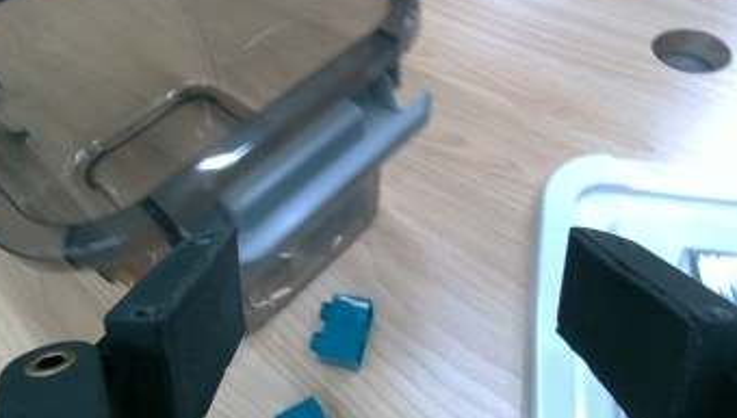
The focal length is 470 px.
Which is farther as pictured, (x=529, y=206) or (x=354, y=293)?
(x=529, y=206)

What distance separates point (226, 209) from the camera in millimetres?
144

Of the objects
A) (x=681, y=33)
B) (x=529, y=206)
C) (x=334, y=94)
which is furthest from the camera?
(x=681, y=33)

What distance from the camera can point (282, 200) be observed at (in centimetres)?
15.4

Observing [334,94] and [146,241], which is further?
[334,94]

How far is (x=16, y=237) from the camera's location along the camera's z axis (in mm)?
123

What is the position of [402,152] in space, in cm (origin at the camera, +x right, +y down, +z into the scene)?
(2.1, -3.5, 30.0)

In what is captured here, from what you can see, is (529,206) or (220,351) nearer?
(220,351)

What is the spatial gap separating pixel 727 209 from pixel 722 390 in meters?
0.231

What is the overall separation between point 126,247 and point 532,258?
0.194 meters

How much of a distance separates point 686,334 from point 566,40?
33.6cm

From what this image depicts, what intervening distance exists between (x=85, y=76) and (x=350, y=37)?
0.260m

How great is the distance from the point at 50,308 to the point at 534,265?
0.864ft

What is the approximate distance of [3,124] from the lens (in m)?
0.352

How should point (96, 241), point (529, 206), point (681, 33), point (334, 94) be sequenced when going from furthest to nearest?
point (681, 33), point (529, 206), point (334, 94), point (96, 241)

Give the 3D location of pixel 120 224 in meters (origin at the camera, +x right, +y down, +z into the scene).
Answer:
(-0.065, 0.004, 0.123)

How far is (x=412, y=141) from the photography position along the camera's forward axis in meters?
0.306

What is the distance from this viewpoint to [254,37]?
28.1cm

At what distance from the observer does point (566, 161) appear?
0.936 feet

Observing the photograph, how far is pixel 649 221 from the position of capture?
0.248m

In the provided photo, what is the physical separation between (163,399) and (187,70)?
0.335 metres

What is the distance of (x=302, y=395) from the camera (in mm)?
217

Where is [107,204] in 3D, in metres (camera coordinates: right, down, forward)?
(-0.165, -0.003, 0.295)
